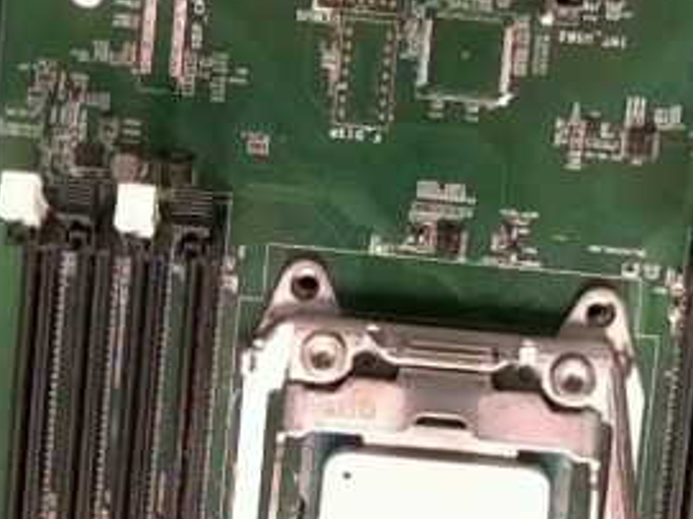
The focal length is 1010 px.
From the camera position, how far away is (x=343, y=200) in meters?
0.192

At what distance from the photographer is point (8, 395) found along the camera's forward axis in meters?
0.197

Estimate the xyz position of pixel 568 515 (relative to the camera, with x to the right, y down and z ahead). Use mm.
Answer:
(42, 48, 192)

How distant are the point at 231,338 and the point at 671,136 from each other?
0.092 m

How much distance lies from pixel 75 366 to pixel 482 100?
0.300 feet

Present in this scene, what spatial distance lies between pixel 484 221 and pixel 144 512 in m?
0.085

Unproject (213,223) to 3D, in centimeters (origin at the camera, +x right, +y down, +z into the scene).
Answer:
(-2.4, -0.7, 18.6)

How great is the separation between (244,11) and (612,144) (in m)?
0.074

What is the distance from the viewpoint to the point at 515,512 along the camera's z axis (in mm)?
186

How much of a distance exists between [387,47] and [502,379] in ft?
0.217

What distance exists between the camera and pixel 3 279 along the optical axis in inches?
7.67

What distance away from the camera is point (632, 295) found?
190 millimetres

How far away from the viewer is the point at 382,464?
0.187 metres

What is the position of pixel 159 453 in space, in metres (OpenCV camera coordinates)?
(-0.035, 0.037, 0.195)

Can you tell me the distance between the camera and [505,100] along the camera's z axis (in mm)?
188

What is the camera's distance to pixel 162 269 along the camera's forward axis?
7.47 inches

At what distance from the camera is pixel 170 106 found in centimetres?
19.2

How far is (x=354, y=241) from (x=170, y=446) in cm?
5.2
